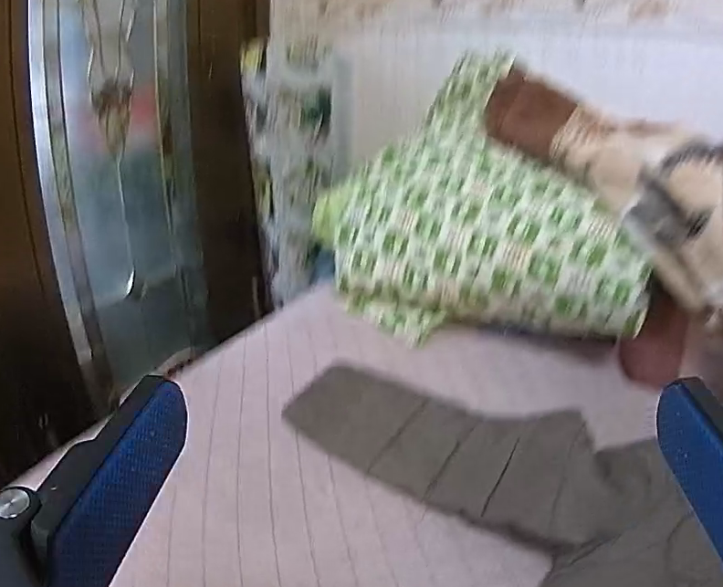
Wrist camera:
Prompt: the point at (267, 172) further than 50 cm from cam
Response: yes

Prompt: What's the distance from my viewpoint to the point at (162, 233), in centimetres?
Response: 109.9 cm

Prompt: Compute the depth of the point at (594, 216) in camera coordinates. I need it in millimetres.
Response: 699 mm

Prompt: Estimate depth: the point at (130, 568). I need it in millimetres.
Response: 455 mm

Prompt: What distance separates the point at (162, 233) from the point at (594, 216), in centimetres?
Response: 82.5 cm

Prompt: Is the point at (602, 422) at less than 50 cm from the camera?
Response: no

